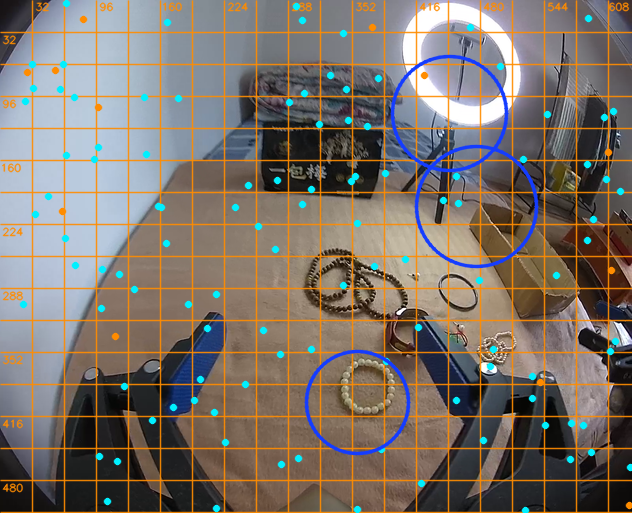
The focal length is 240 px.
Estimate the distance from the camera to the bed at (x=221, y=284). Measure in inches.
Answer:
Around 11.7 inches.
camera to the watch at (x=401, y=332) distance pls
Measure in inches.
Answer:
Around 10.5 inches.
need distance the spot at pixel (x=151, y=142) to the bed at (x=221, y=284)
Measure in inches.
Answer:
Around 13.9 inches.
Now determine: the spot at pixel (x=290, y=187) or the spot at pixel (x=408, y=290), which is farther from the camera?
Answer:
The spot at pixel (x=290, y=187).
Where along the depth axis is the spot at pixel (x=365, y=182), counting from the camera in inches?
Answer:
Around 18.9 inches.
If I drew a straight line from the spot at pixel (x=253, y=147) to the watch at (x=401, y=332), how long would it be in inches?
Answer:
Around 28.7 inches.
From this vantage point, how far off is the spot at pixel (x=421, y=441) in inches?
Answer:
Around 6.6 inches.
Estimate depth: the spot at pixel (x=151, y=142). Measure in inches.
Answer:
Around 15.0 inches.
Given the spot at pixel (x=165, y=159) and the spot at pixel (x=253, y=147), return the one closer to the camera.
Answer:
The spot at pixel (x=165, y=159).
